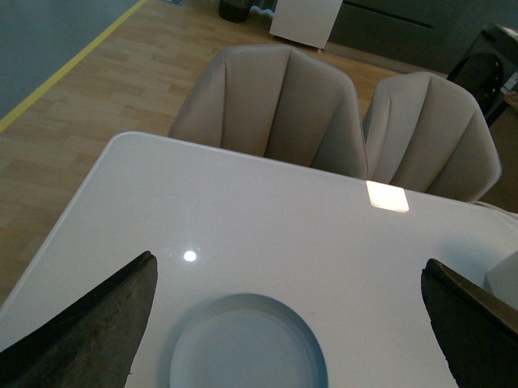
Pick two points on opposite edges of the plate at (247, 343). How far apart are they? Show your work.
Actual span ≈ 18.7 cm
Edges: (177, 340), (316, 340)
Span in the image = 316 − 177 = 139 px
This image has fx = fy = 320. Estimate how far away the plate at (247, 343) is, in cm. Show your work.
Distance = focal length × actual span ÷ span in the image = 320 × 18.7 ÷ 139 = 43.1 cm
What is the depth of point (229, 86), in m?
0.73
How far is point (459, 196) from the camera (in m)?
0.90
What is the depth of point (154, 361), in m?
0.40
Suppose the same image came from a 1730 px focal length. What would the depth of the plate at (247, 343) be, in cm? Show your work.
Distance = focal length × actual span ÷ span in the image = 1730 × 18.7 ÷ 139 = 232.7 cm
